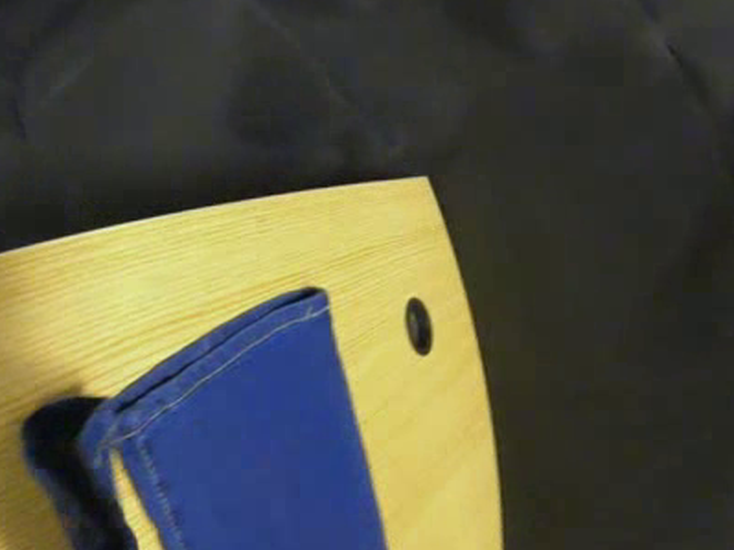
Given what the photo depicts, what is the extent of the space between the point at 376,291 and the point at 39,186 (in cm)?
62.3

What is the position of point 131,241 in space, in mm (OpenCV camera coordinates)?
(-118, -21, 285)

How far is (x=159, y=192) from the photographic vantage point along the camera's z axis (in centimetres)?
78.9

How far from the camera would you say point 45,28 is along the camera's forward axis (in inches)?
23.47

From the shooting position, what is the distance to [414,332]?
52.0 centimetres

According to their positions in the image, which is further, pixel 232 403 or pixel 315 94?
pixel 315 94

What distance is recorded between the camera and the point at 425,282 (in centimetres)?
56.1

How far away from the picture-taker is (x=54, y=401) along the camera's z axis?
0.223 meters

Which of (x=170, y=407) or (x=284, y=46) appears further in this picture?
(x=284, y=46)

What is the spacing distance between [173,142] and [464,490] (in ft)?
1.880

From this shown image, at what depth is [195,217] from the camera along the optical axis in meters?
0.331

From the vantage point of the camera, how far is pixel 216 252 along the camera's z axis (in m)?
0.335

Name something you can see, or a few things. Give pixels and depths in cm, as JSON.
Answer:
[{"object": "blue jeans", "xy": [269, 543], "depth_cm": 31.4}]

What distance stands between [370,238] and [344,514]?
0.245 m

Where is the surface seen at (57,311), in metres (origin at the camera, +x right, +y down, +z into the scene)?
(-0.137, 0.016, 0.237)

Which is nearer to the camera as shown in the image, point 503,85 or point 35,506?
point 35,506

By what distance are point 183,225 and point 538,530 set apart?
59.7 centimetres

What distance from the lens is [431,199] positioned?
0.635m
